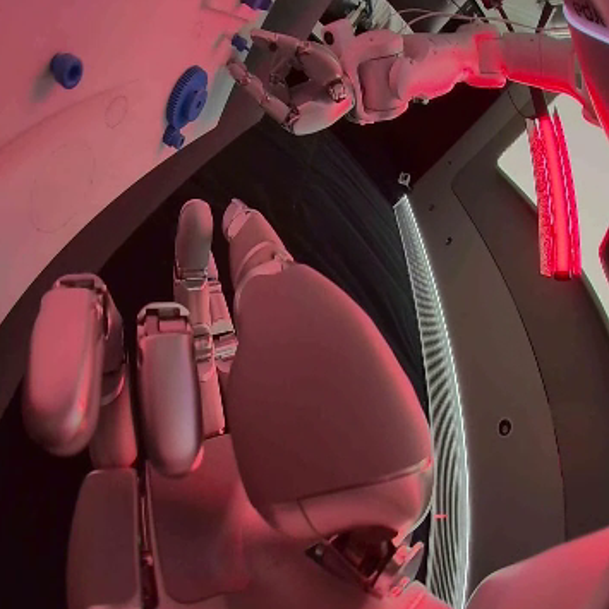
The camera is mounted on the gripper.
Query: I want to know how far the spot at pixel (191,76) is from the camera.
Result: 16.6 cm
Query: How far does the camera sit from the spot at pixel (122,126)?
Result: 12.7 cm
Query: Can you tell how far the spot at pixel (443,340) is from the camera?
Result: 186.7 cm
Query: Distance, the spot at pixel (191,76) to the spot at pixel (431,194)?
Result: 310.3 cm
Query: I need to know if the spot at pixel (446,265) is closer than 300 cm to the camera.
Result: Yes
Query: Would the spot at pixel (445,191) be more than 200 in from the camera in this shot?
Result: No
